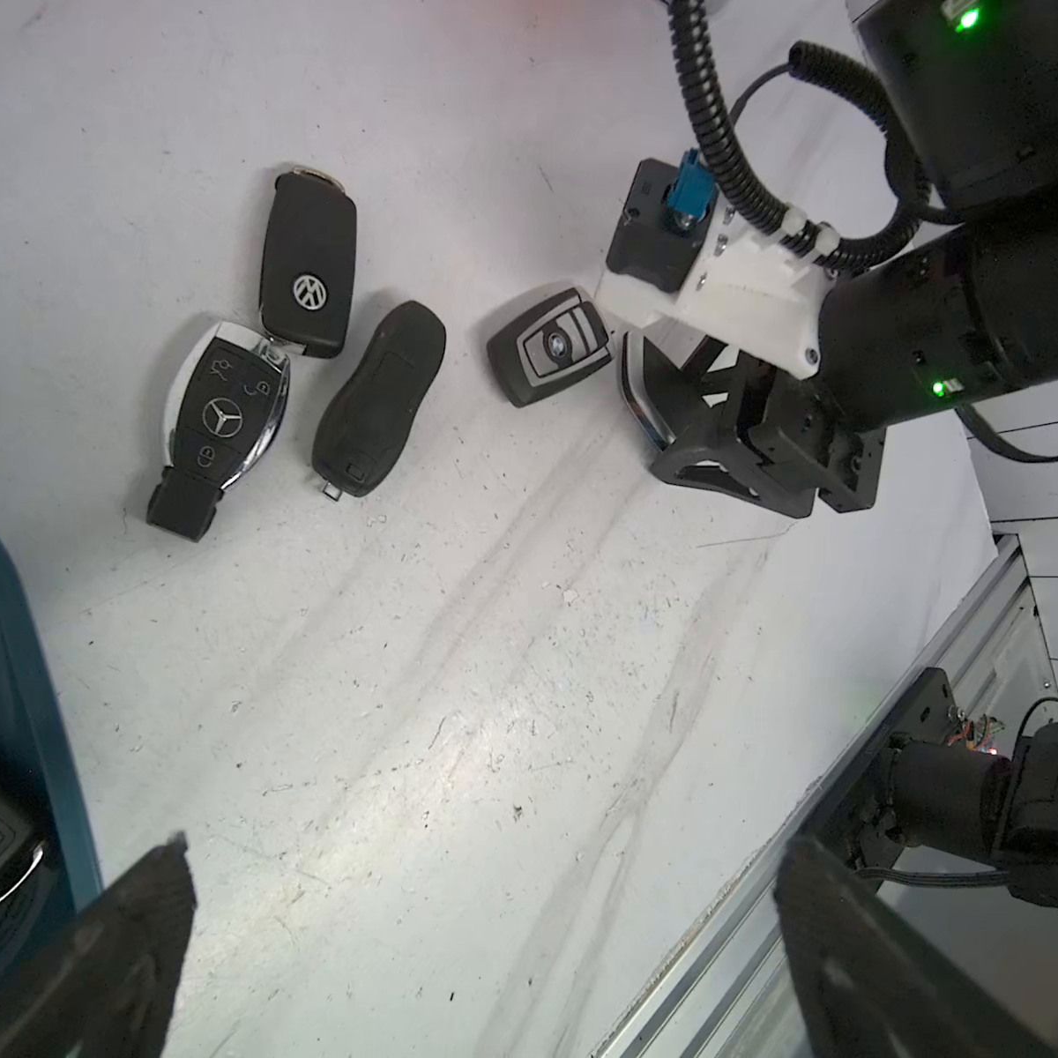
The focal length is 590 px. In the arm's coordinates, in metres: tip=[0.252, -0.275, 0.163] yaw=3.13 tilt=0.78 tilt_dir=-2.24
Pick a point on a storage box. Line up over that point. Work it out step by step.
Storage box: pixel (26, 647)
Going straight down, the gripper lands at: (269, 723)
Gap right in the image ≈ -0.068 m
Gap up in the image ≈ 0.031 m
Image right, in the arm's axes = (cos(yaw), sin(yaw)) = (cos(3.13), sin(3.13)) = (-1.000, 0.012)
Image up, in the arm's axes = (-sin(yaw), cos(yaw)) = (-0.012, -1.000)
Move = gap right × image right + gap up × image up = -0.068 × (-1.000, 0.012) + 0.031 × (-0.012, -1.000) = (0.068, -0.032) m
Target = tip + move = (0.252, -0.275) + (0.068, -0.032) = (0.320, -0.307) m
Length of the move = √(0.068² + (-0.032)²) = 0.075 m
Lined up before the move (within 0.02 m)? 0.075 ≥ 0.02, so no
